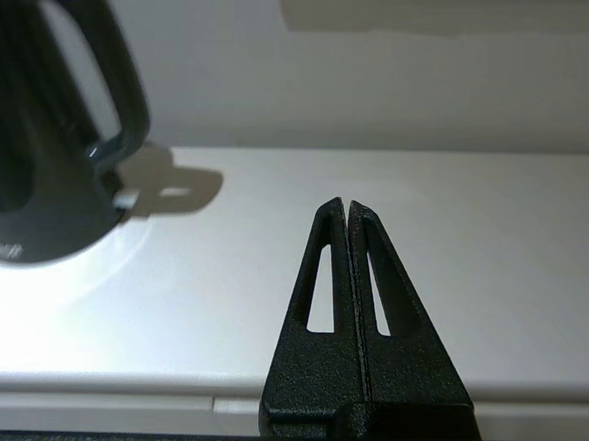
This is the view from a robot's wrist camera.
**Question:** How distant is the black kettle at 13,135 from the spot at 288,141?
a: 6.6 inches
b: 11.6 inches
**Answer:** b

**Question:** How much is the distance from the spot at 326,71 to the spot at 356,133?
a: 12.0 inches
b: 6.5 inches
c: 3.5 inches
**Answer:** c

**Question:** Tell me the distance from the viewpoint to the black kettle at 13,135.
a: 11.5 inches
b: 7.1 inches
**Answer:** a

**Question:** How far does the camera sit from the spot at 184,26?
a: 29.5 inches
b: 16.5 inches
**Answer:** b

**Question:** Is the spot at 277,168 less than 40 inches away from where the picture was taken?
a: No
b: Yes
**Answer:** b

**Question:** When you look at this picture and think about how far things are from the camera, which would you say is nearer, the spot at 326,71 or the spot at 110,188?
a: the spot at 326,71
b: the spot at 110,188
**Answer:** b

**Question:** is the spot at 227,325 more distant from the lens than the spot at 288,141
a: No
b: Yes
**Answer:** a

